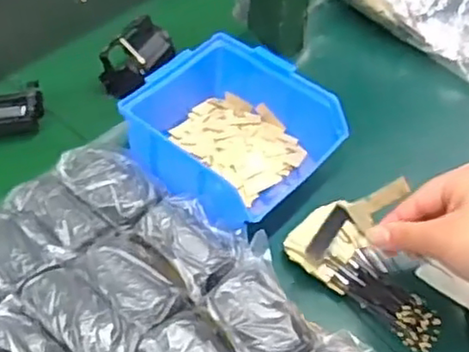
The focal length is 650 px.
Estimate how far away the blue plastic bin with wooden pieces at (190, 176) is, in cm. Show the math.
Edge pixels: (289, 61), (163, 188)
True size ~ 13.9 cm
Size in the image = sqrt((289 - 163)**2 + (188 - 61)**2) = 179 px
Depth = focal length * true size / size in the image = 650 * 13.9 / 179 = 50.5 cm
